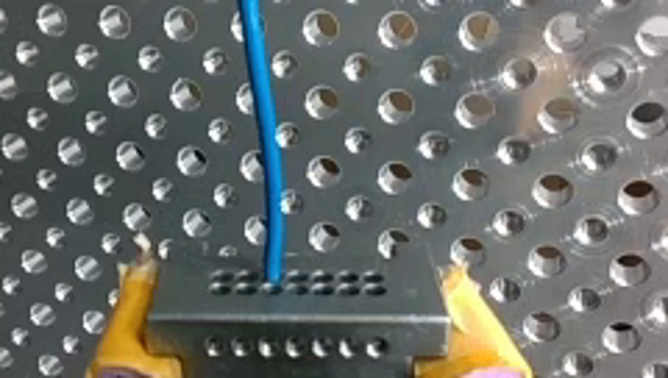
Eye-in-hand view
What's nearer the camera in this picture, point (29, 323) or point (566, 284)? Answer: Point (566, 284)
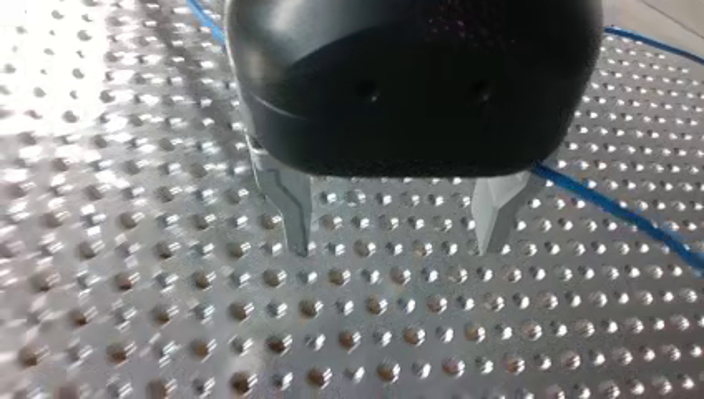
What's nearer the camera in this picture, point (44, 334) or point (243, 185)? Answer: Point (44, 334)
